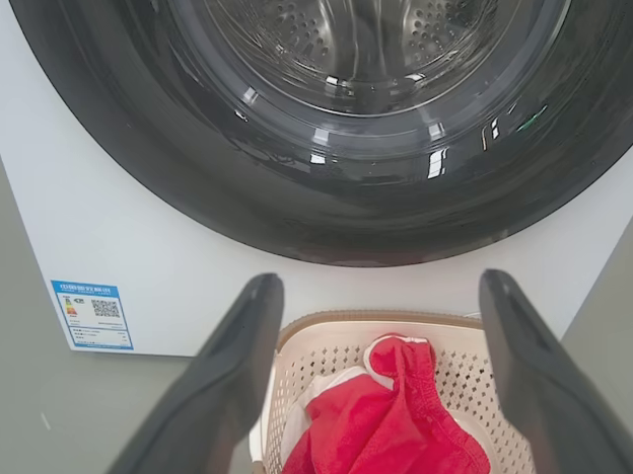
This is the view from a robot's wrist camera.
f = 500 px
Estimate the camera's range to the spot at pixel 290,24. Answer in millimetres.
424 mm

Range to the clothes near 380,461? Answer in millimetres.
443 mm

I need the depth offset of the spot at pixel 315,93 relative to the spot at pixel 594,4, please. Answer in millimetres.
98 mm

